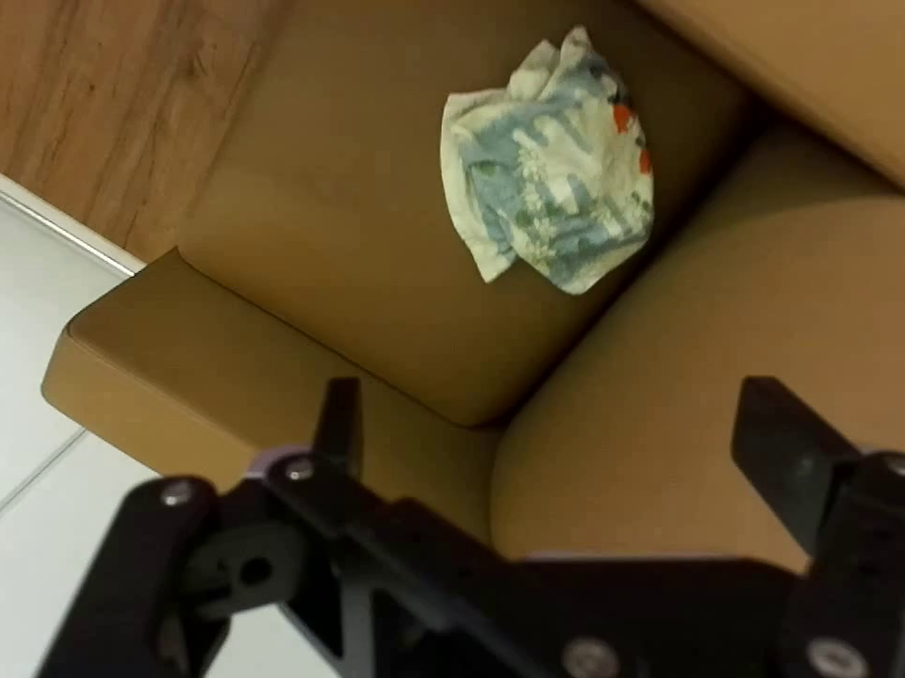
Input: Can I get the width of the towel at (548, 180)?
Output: approximately 23 centimetres
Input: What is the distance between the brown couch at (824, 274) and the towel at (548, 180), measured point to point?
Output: approximately 29 centimetres
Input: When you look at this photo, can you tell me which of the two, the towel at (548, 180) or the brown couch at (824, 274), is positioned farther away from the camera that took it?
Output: the towel
